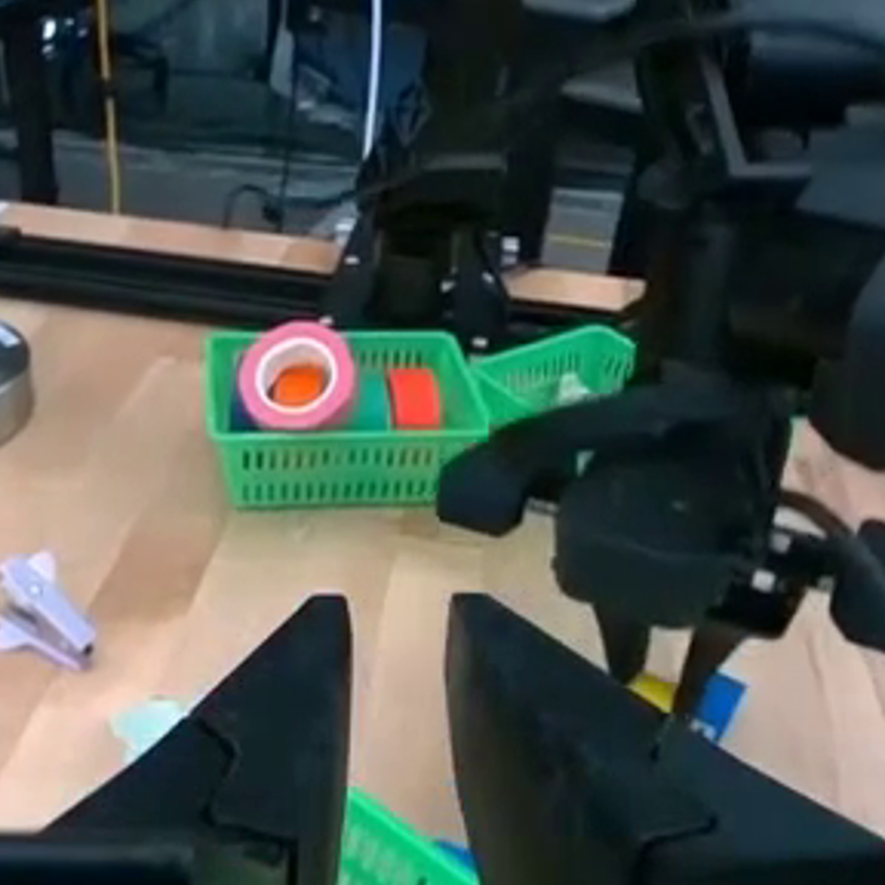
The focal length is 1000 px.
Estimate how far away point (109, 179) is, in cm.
308.4
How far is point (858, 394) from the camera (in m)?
0.262
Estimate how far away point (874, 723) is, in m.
0.462
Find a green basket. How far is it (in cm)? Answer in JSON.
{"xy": [287, 468], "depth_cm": 54.2}
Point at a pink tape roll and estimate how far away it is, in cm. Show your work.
Location: (302, 345)
Edges: (238, 376), (354, 376)
Size in the image = 354 - 238 = 116 px
Real size: about 6.3 cm
Depth = focal length * real size / size in the image = 1000 * 6.3 / 116 = 54.3 cm
